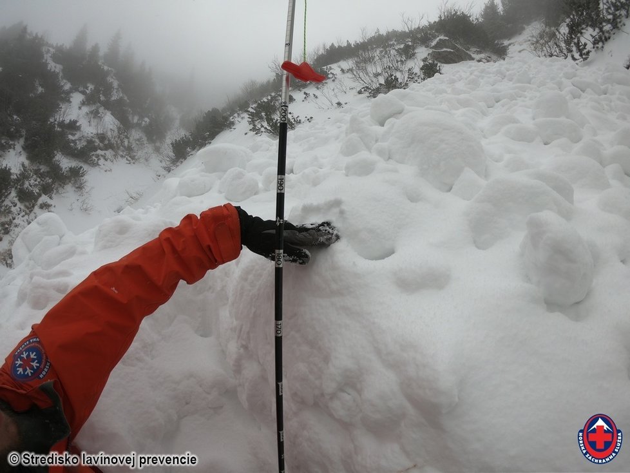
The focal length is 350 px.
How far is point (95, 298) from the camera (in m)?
0.538
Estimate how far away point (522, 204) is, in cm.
72.0
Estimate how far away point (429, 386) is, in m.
0.497
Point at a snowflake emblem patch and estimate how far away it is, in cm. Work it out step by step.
Position in the image: (29, 361)
Edges: (22, 381), (38, 337)
Apparent span = √((38 − 22)² + (381 − 337)²) = 47 px
Real span ≈ 6.4 cm
Depth = focal length × real span / apparent span = 350 × 6.4 / 47 = 47.7 cm
